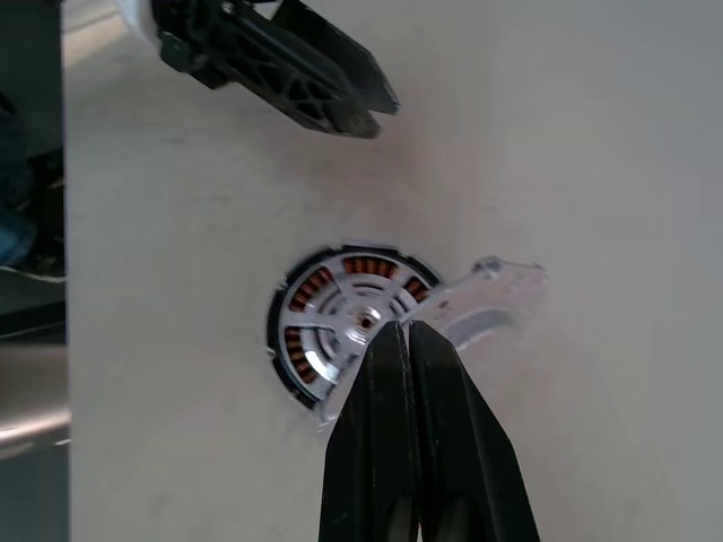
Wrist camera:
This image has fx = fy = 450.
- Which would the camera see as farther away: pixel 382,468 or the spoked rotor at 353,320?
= spoked rotor at 353,320
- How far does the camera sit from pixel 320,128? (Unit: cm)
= 18.9
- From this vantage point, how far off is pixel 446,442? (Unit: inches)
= 2.6
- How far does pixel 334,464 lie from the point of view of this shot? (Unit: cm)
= 6.7
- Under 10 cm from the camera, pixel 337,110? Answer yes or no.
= no
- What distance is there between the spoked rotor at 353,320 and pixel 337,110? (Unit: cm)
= 9.7
